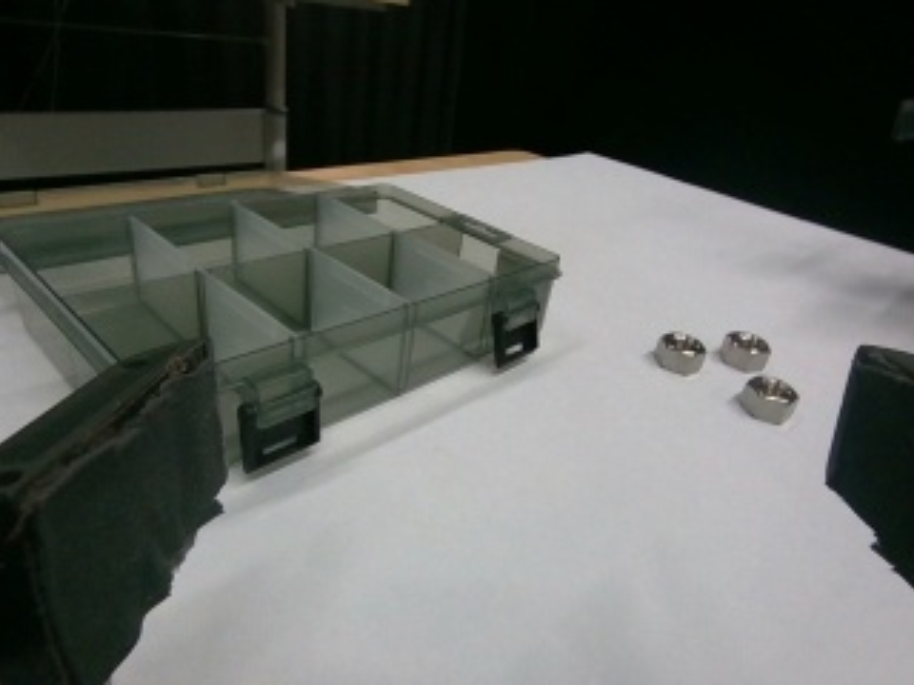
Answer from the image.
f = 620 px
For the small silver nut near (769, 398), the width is 2.2 centimetres.
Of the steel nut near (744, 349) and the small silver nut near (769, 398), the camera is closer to the small silver nut.
